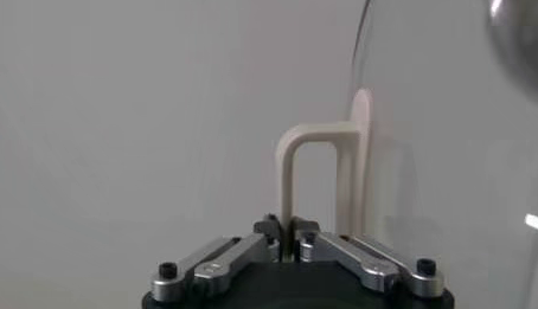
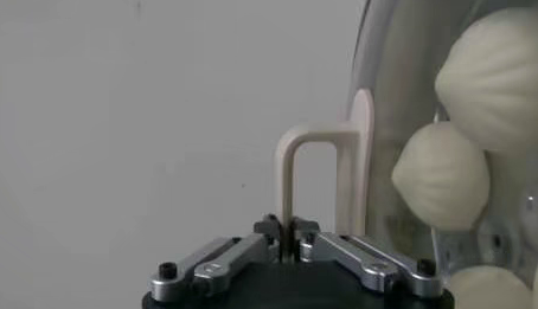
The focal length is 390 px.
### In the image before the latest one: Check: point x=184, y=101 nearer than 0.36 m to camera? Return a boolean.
False

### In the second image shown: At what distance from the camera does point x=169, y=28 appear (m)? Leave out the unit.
0.473

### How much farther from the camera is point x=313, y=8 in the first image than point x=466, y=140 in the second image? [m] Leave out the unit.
0.235

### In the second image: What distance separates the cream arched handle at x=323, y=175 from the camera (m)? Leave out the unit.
0.516

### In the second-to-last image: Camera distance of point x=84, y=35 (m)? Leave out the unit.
0.548

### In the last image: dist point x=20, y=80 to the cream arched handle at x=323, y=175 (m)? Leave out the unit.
0.405

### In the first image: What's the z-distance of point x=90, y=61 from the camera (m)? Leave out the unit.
0.552

